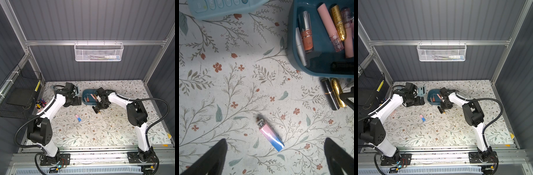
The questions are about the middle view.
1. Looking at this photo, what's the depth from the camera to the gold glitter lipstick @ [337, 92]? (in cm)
Approx. 21.9 centimetres.
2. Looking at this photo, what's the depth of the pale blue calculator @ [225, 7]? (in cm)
Approx. 17.9 centimetres.
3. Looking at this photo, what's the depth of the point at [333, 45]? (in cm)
Approx. 22.4 centimetres.
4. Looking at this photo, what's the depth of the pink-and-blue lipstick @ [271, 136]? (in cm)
Approx. 21.3 centimetres.
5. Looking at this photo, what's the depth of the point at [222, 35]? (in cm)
Approx. 20.2 centimetres.
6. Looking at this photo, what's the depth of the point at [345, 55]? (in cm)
Approx. 22.6 centimetres.
